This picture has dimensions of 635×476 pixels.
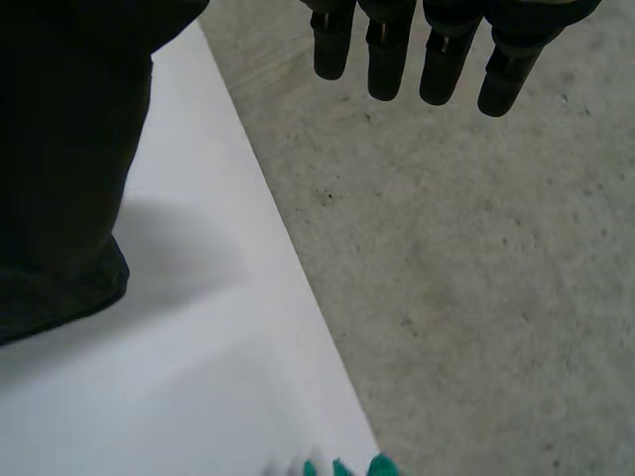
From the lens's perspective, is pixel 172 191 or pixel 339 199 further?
pixel 339 199

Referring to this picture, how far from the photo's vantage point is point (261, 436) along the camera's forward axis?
0.29 meters

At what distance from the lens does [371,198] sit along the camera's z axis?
0.53m

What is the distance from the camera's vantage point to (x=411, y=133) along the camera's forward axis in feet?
1.69

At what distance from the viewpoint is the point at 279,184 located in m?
0.57

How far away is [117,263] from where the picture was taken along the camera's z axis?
8.69 inches

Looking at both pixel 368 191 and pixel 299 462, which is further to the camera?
pixel 368 191

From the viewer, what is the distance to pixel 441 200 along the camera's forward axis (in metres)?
0.51

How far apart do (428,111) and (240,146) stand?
0.25 metres

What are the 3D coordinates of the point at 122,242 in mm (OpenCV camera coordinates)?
(-119, 5, 242)

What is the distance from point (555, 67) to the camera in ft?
1.54

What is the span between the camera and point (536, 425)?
494mm

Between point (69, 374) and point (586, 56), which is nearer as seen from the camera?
point (69, 374)

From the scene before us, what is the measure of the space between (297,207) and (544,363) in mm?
380

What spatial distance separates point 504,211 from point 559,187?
0.223 feet

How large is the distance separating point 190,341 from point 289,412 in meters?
0.14

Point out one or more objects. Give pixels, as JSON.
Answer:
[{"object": "garment", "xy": [60, 198]}]

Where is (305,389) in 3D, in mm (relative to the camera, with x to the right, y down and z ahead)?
(-9, 159, 402)
